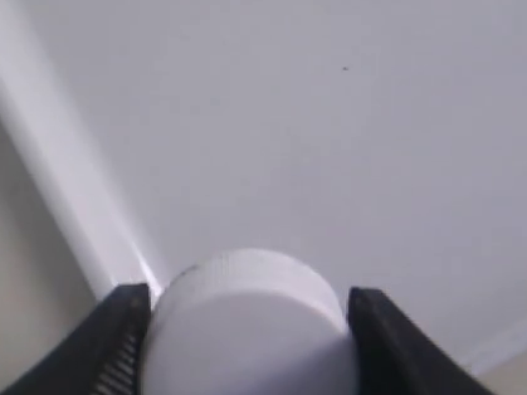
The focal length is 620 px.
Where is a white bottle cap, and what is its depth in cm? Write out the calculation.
Location: (227, 322)
Endpoints: (142, 366), (356, 366)
Size in the image = 356 - 142 = 214 px
True size ~ 3.4 cm
Depth = focal length * true size / size in the image = 620 * 3.4 / 214 = 9.9 cm
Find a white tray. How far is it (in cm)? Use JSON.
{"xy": [389, 89], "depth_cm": 18.8}
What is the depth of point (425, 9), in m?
0.190
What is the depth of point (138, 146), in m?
0.189
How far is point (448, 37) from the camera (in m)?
0.189
